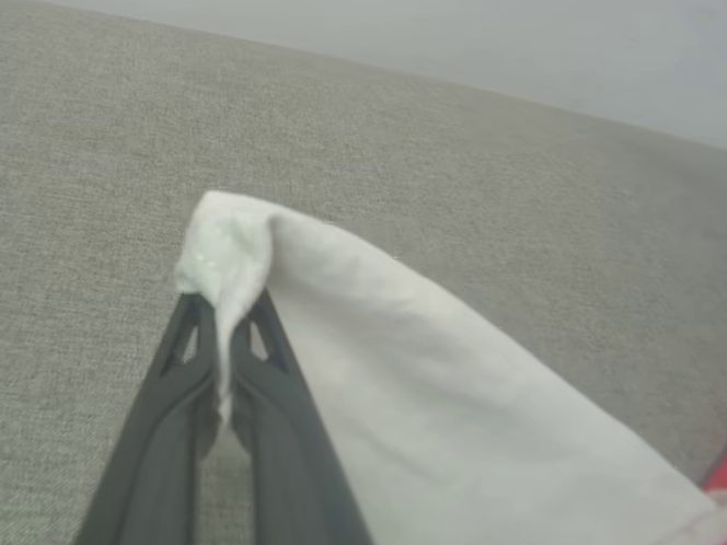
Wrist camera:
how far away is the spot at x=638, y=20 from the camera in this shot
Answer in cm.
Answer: Around 60.7 centimetres.
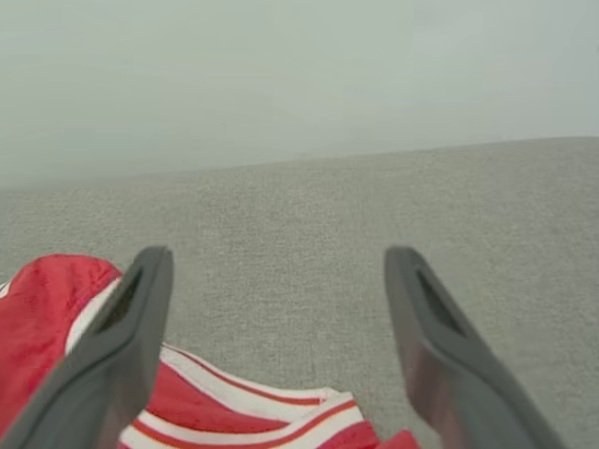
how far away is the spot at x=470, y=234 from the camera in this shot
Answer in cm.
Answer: Around 34.8 centimetres.
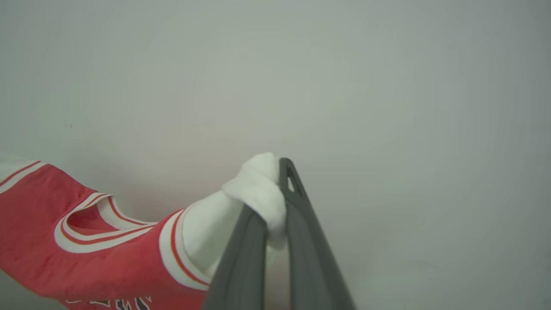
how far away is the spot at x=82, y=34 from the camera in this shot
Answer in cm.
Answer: Around 25.2 centimetres.
